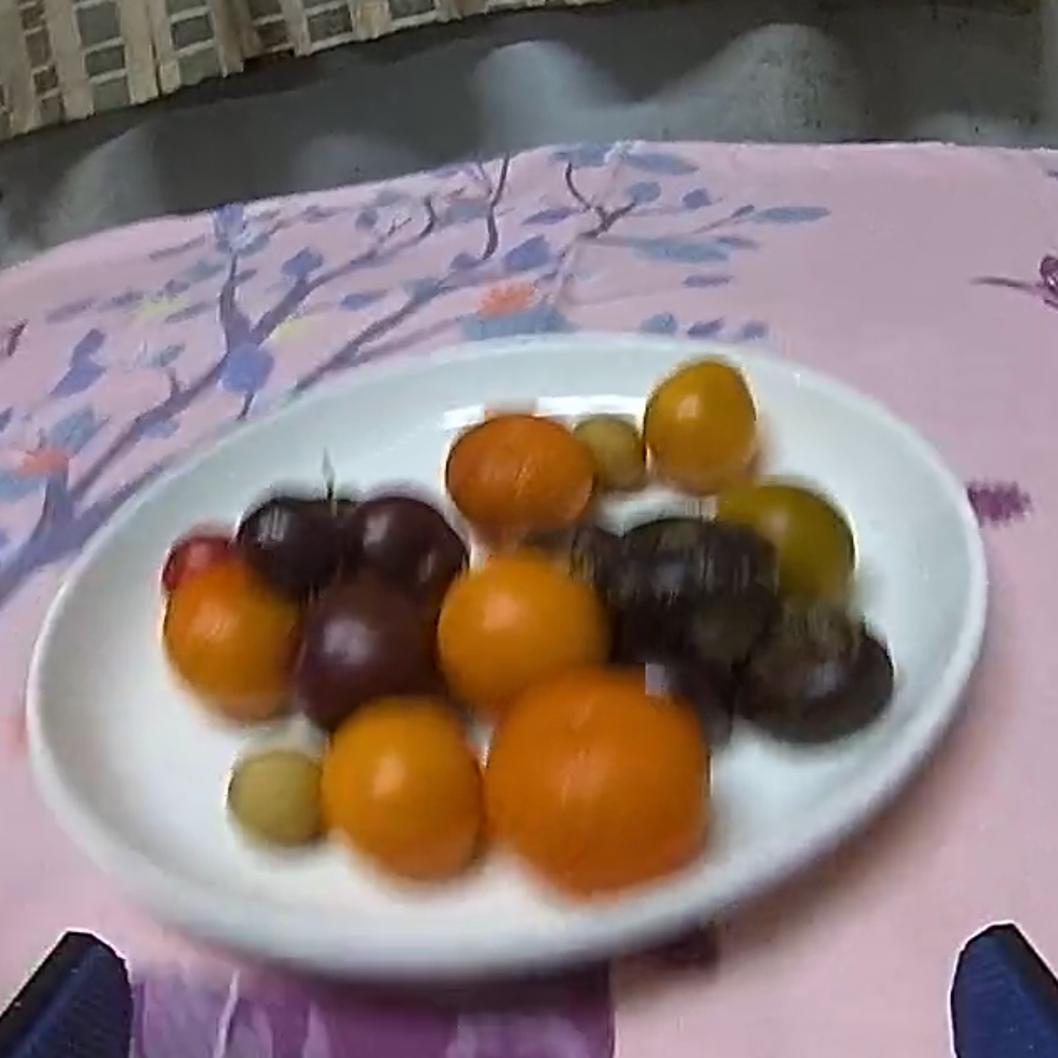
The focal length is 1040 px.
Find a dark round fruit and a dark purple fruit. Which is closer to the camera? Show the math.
Dark round fruit: pixel (366, 648), depth ~ 23.6 cm
Dark purple fruit: pixel (290, 534), depth ~ 26.3 cm
Comparison: 23.6 < 26.3
Answer: dark round fruit
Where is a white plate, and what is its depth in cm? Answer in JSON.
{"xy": [133, 762], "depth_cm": 25.3}
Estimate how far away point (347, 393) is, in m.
0.36
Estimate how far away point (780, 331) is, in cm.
41.4
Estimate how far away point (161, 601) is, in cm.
30.6
